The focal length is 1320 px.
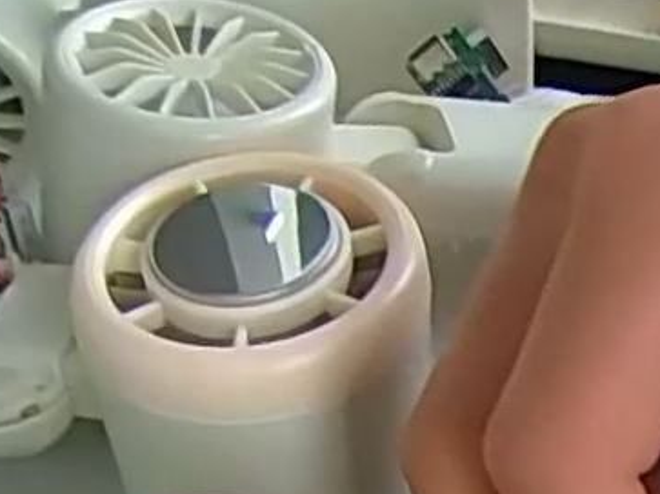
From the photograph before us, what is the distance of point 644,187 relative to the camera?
149 millimetres

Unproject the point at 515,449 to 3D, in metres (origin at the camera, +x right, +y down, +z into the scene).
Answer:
(0.021, 0.023, 0.148)

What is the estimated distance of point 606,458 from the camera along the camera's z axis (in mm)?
144

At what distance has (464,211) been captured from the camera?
258 mm

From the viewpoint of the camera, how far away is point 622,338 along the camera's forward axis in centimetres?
14.6

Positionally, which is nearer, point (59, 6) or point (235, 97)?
point (235, 97)

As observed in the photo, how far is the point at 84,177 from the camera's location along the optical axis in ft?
0.798

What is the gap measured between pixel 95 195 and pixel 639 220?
123 mm

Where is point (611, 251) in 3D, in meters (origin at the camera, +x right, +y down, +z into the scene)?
(0.032, 0.001, 0.149)

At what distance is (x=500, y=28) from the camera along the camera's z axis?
30.3 centimetres

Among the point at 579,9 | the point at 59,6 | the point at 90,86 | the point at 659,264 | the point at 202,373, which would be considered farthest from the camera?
the point at 579,9

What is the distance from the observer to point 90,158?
240 millimetres

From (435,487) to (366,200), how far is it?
6.6cm

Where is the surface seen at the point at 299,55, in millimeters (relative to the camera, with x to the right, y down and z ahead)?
(-6, -37, 257)

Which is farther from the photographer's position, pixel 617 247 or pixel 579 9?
pixel 579 9

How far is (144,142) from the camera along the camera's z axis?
232 millimetres

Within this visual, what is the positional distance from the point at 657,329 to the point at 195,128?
0.359 feet

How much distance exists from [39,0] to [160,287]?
0.445 feet

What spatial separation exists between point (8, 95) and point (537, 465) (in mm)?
195

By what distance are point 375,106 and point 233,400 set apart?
0.319 feet

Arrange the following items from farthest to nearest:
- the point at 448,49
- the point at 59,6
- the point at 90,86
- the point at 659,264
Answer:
the point at 59,6 → the point at 448,49 → the point at 90,86 → the point at 659,264

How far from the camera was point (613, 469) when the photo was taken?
14.4 centimetres

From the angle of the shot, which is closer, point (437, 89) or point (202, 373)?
point (202, 373)
